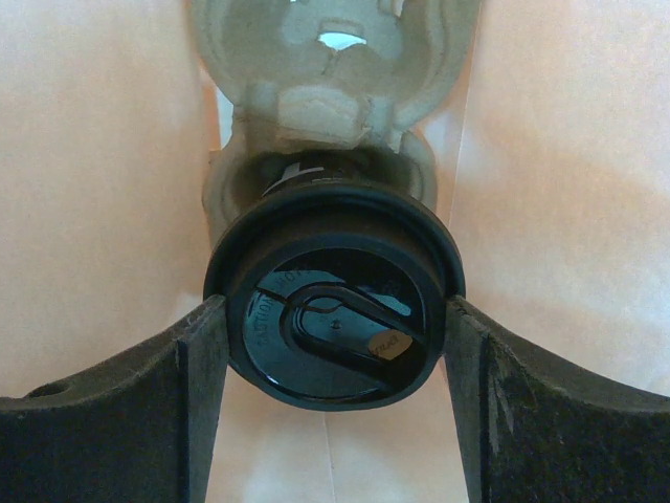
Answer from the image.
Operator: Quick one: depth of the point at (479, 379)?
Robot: Approximately 10.8 cm.
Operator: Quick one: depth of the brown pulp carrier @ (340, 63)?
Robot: Approximately 17.6 cm.
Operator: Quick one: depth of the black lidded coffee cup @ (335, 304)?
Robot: Approximately 14.5 cm.
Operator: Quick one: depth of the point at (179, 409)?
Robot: Approximately 9.8 cm.
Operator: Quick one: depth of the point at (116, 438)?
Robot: Approximately 7.1 cm.
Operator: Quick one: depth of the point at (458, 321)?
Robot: Approximately 12.9 cm.
